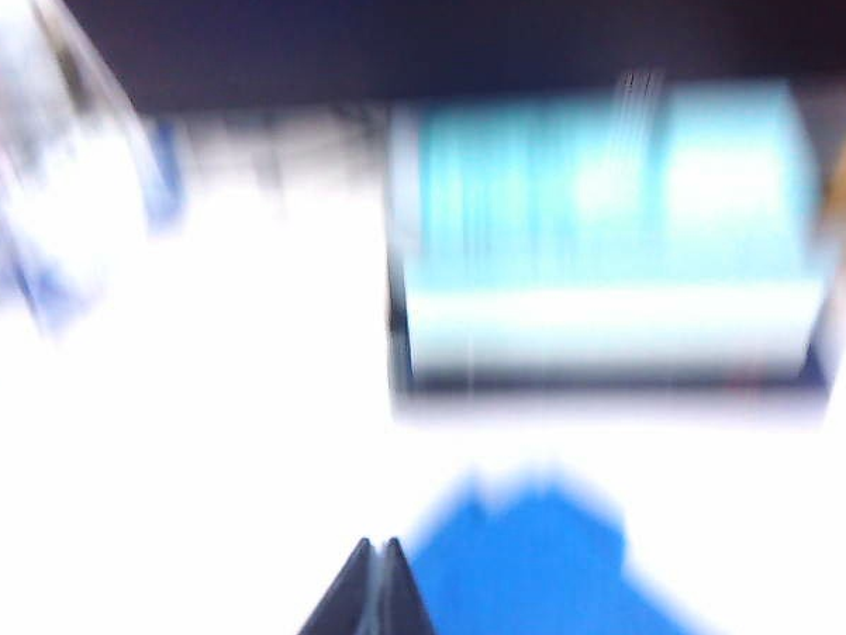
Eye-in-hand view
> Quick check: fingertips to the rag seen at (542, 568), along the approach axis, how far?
about 7.2 in
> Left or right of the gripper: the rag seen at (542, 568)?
right
